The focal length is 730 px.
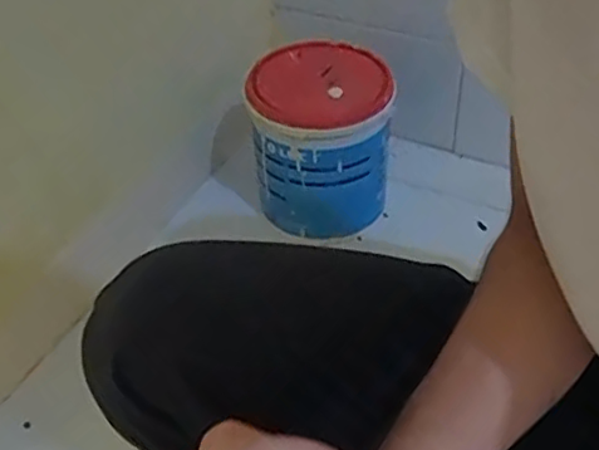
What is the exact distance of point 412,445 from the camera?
0.33 metres

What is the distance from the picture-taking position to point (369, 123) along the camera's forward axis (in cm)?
82.5

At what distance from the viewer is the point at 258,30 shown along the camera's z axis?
989 mm

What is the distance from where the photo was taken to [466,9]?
1.367 feet

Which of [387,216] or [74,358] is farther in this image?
[387,216]

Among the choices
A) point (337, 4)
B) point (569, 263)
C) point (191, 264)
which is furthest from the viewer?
point (337, 4)

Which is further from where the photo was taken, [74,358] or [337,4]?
[337,4]

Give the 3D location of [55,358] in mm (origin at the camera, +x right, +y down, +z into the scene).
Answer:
(-265, 146, 804)

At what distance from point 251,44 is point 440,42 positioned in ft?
0.91

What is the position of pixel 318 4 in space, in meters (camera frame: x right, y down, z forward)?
(0.027, -0.311, 1.025)

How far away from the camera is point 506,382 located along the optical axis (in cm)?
35.6

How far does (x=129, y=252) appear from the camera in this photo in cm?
88.9

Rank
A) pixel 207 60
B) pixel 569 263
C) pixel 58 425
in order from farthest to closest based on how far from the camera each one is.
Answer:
1. pixel 207 60
2. pixel 58 425
3. pixel 569 263

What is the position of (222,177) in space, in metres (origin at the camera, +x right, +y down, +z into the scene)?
(-0.110, -0.068, 1.049)

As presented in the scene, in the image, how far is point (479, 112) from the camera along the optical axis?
99.2 centimetres

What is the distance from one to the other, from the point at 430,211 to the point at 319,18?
0.32 metres

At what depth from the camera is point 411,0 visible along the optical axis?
1.06 metres

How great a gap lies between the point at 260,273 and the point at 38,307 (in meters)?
0.42

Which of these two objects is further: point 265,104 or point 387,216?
point 387,216

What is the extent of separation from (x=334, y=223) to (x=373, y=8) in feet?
1.13

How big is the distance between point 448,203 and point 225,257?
0.59 metres

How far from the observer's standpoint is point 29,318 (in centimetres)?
77.1

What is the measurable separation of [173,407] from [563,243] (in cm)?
21.8
